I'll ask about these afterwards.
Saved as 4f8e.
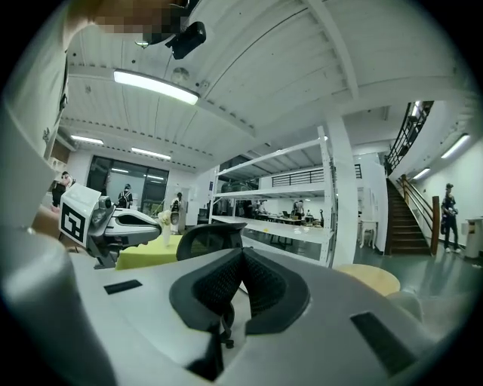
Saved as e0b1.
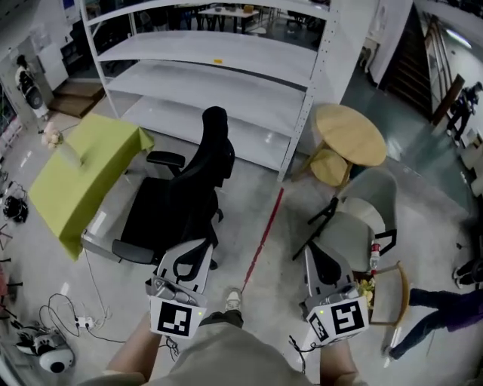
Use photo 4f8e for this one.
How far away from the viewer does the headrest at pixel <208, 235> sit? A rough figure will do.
0.4 m.
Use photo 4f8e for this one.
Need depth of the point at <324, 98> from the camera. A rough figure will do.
1.2 m.
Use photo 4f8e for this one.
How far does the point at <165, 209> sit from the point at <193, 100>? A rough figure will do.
4.2 m.
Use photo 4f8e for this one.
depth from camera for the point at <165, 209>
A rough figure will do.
4.1 m.
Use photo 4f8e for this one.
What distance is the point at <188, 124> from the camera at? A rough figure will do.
2.2 m.
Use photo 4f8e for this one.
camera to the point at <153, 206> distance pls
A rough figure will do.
4.2 m.
